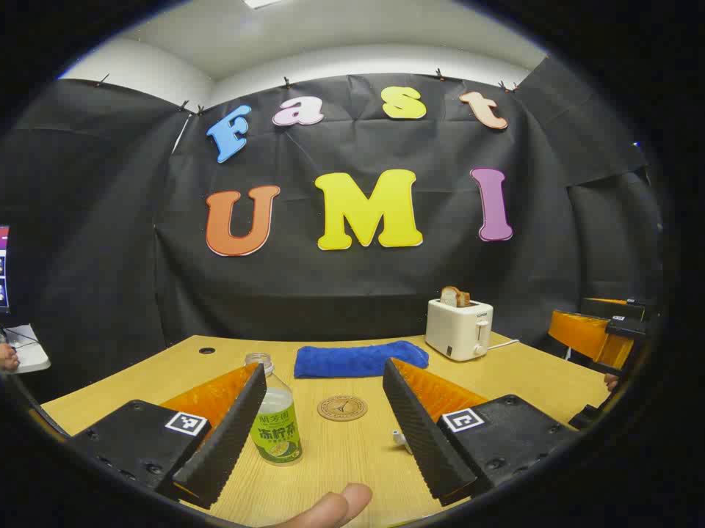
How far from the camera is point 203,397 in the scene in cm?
7.9

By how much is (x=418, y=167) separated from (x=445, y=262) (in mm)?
367

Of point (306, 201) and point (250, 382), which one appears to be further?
point (306, 201)

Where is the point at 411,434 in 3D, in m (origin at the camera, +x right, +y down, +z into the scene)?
(0.032, 0.089, 0.080)

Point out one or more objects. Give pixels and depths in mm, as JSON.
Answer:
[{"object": "green label", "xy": [276, 410], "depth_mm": 160}]

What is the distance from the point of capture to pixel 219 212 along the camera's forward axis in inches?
28.21

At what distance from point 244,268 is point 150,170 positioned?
26.15 inches

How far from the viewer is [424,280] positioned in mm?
693

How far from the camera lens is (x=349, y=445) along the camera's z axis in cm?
22.3

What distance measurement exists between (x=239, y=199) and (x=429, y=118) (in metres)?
0.818

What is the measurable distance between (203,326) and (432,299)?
79.3 cm

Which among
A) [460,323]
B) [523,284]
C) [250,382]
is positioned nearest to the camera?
[250,382]

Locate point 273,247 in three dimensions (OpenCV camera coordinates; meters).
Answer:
(-0.246, -0.060, 0.702)

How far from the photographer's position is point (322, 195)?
0.715 metres

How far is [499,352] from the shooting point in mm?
505

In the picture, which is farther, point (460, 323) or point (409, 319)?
point (409, 319)

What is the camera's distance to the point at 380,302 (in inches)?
27.04

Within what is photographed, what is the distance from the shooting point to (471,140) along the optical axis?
0.704 meters
